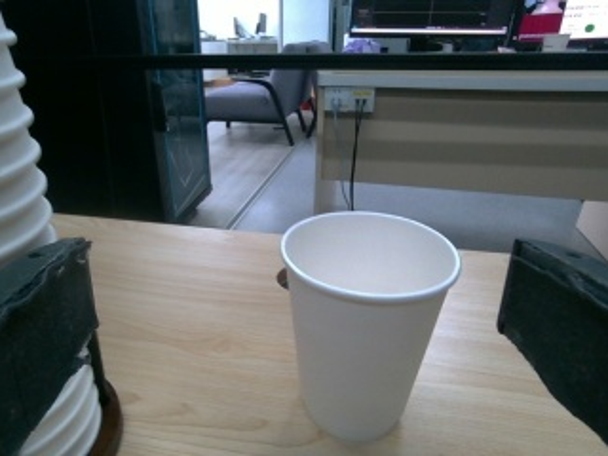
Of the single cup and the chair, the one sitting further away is the chair.
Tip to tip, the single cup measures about 0.12 meters.
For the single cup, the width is 0.07 meters.
